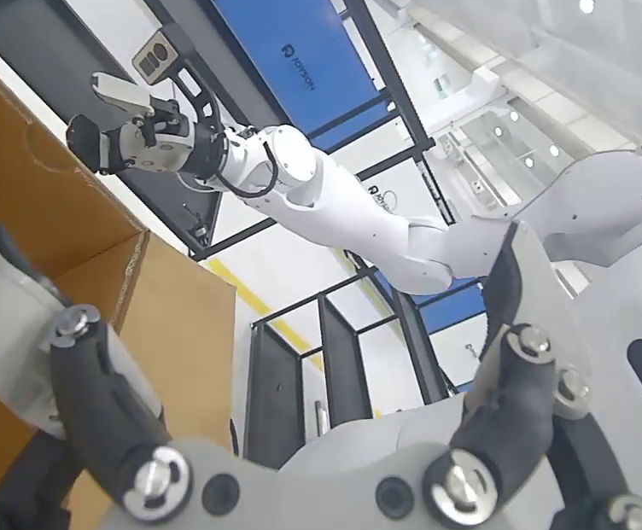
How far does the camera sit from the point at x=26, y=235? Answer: 392 millimeters.
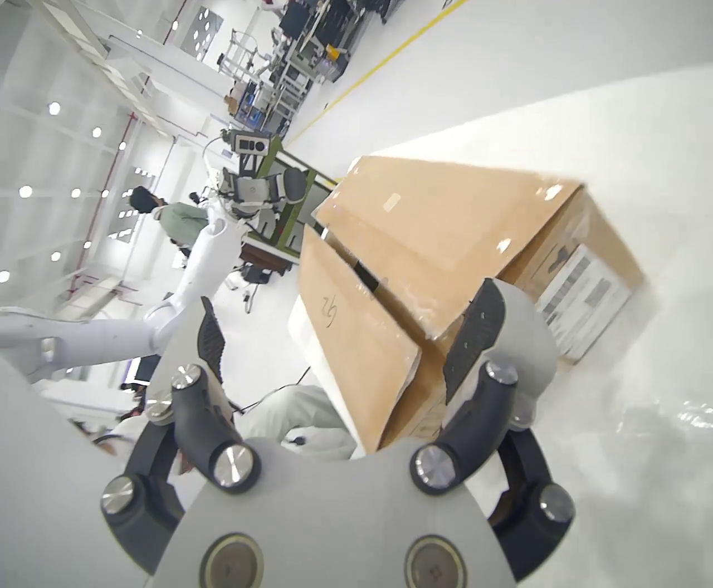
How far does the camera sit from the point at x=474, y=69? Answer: 1429 millimeters.
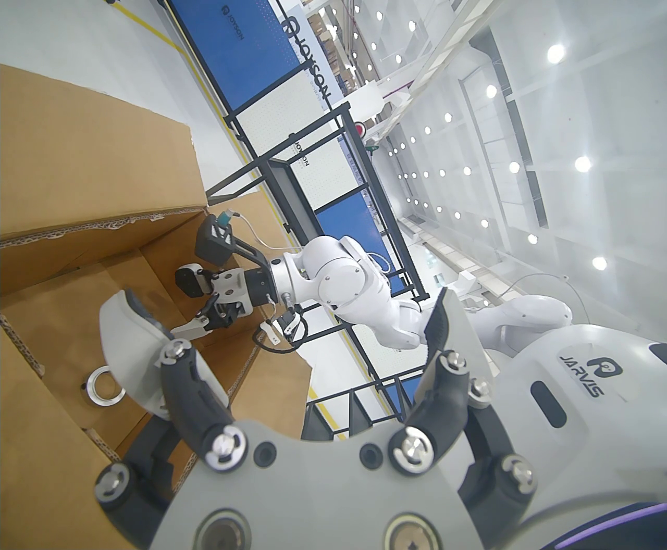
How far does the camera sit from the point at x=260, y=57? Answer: 2503 millimeters.
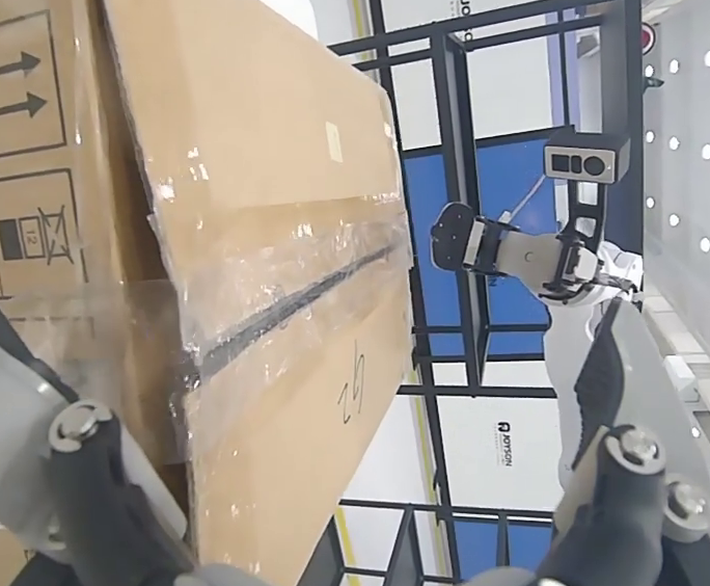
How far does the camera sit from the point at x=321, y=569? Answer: 1825 millimeters.
